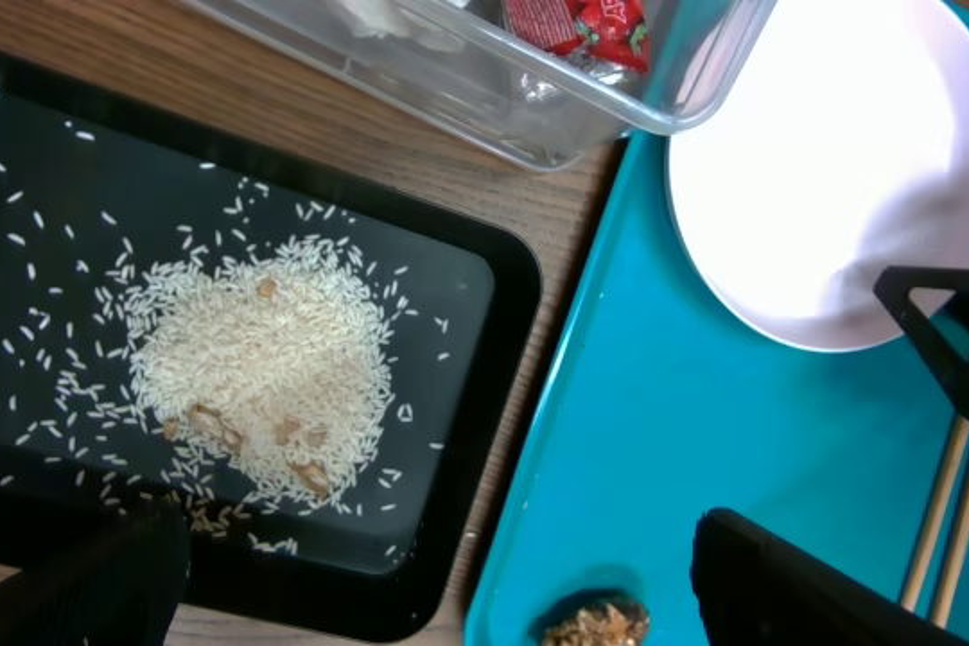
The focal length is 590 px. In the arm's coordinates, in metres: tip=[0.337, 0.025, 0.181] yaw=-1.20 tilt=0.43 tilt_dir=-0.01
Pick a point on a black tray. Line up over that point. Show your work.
Black tray: pixel (356, 593)
Spot straight below the gripper: (376, 373)
Offset right in the picture ≈ -0.010 m
Offset up in the picture ≈ -0.106 m
Picture right, in the arm's axes = (cos(yaw), sin(yaw)) = (cos(-1.20), sin(-1.20)) = (0.362, -0.932)
Picture up, in the arm's axes = (-sin(yaw), cos(yaw)) = (0.932, 0.362)
Move = offset right * picture right + offset up * picture up = -0.010 * (0.362, -0.932) + (-0.106) * (0.932, 0.362) = (-0.102, -0.029) m
Goal = tip + move = (0.337, 0.025) + (-0.102, -0.029) = (0.235, -0.004) m
Distance to move = sqrt((-0.102)^2 + (-0.029)^2) = 0.106 m
Already lined up (within 0.02 m)? 0.106 >= 0.02, so no
